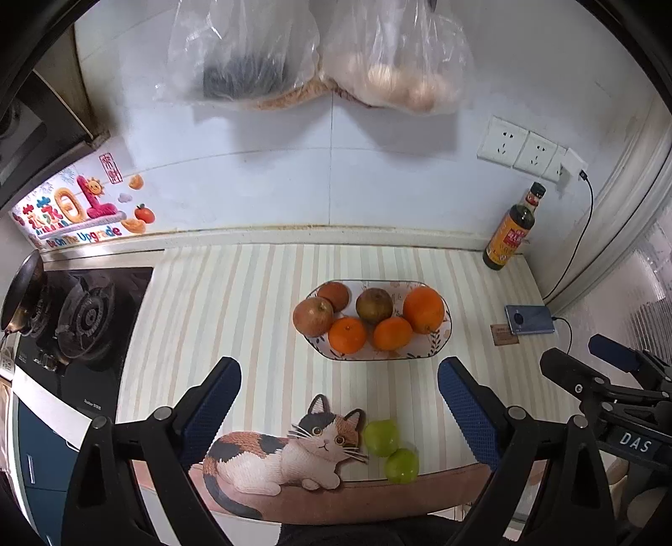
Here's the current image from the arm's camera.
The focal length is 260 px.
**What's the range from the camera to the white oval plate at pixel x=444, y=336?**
44.3 cm

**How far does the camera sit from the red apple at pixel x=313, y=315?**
39.3 cm

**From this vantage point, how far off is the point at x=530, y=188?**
39.2 cm

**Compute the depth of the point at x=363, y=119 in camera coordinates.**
34.3 cm

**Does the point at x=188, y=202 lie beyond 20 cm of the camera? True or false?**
true

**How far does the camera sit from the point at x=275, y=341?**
45.0 cm

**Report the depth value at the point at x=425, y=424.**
37.5 cm

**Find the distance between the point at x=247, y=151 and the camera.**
38.2 cm

